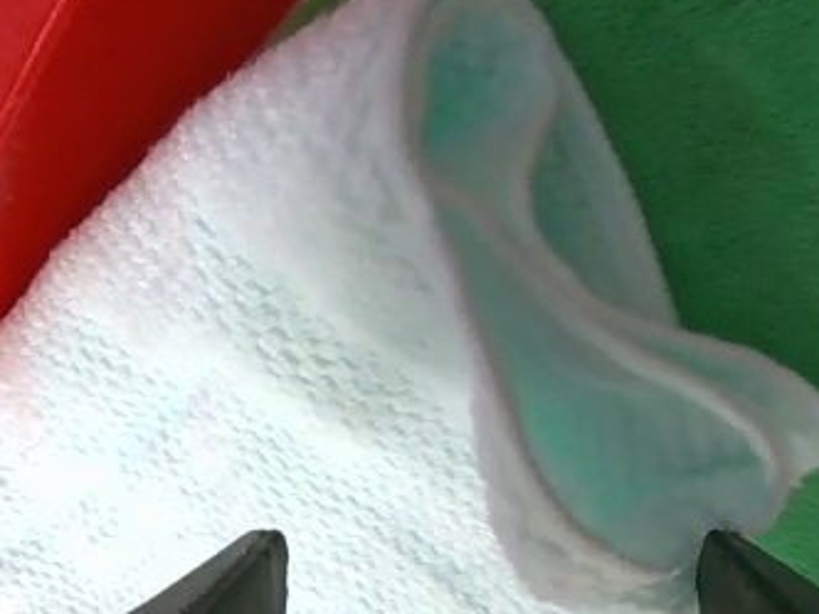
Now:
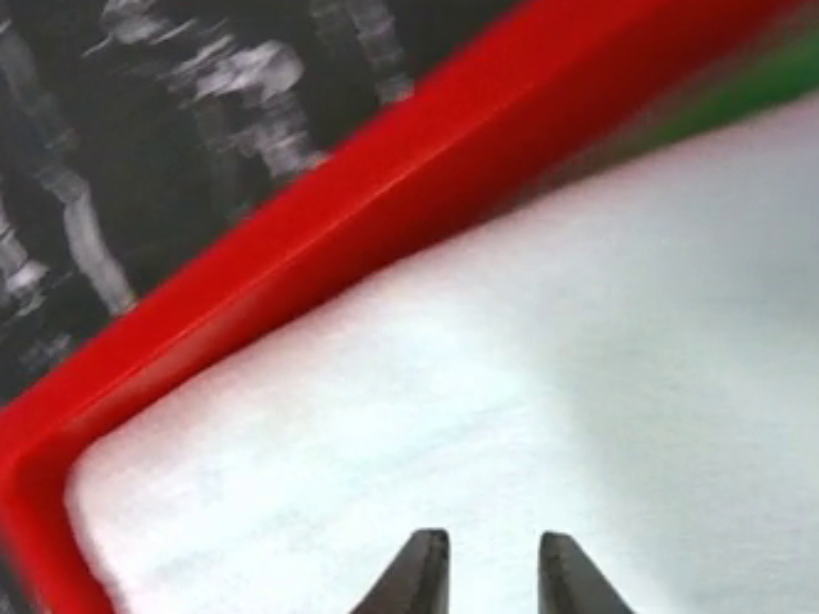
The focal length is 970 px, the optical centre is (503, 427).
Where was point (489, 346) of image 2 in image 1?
[167, 333]
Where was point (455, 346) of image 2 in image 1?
[141, 333]
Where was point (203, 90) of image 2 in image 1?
out of view
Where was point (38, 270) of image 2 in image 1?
out of view
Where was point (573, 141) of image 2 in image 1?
[203, 63]
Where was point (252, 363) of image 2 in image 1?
out of view
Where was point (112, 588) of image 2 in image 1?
out of view
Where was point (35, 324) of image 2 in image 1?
out of view
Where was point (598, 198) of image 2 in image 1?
[186, 163]
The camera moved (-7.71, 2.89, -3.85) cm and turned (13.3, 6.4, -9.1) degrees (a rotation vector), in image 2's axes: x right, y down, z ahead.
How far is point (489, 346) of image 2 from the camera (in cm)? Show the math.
Same point in image 1: (167, 333)
Lens distortion: small
With the camera's turn undone = (167, 333) rotated by (-13.3, -6.4, 9.1) degrees = (43, 496)
Shift in x = 43 − 489 = -446 px
Pixels from centre = 43 − 503 = -460 px
Depth = (focal length × move right − pixels from centre × move ahead) / shift = (970 × (-7.71) − (-460) × (-3.85)) / (-446) = (-7478.7 − 1771) / (-446) = -9249.7 / (-446) = 20.7 cm
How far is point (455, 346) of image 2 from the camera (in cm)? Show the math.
Same point in image 1: (141, 333)
Lens distortion: small
With the camera's turn undone = (141, 333) rotated by (-13.3, -6.4, 9.1) degrees = (15, 491)
Shift in x = 15 − 455 = -440 px
Pixels from centre = 15 − 503 = -488 px
Depth = (focal length × move right − pixels from centre × move ahead) / shift = (970 × (-7.71) − (-488) × (-3.85)) / (-440) = (-7478.7 − 1878.8) / (-440) = -9357.5 / (-440) = 21.3 cm
